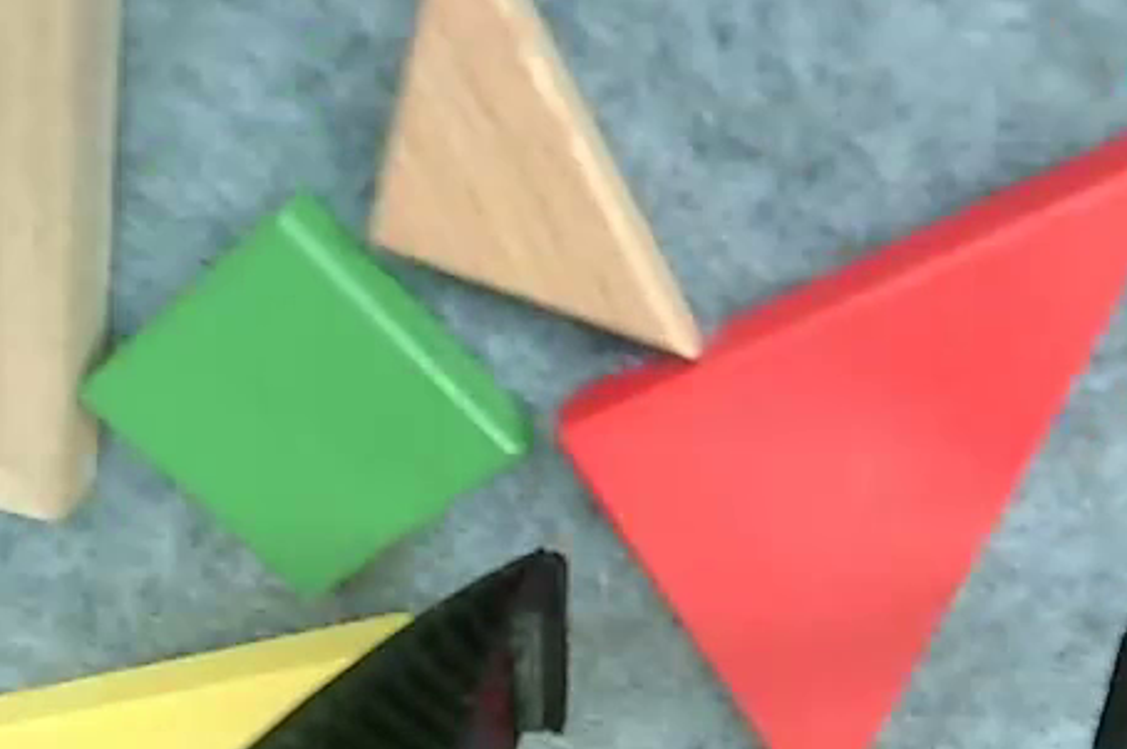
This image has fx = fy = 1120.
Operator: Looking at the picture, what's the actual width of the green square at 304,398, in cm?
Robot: 3.5 cm, roughly.
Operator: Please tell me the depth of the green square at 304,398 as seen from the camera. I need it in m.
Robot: Somewhere near 0.119 m.
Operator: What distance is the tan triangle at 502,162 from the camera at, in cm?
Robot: Maybe 10.5 cm.
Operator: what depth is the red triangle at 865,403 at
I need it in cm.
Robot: Roughly 11.5 cm from the viewpoint.
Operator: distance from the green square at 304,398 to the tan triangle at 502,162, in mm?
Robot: 35 mm or so.
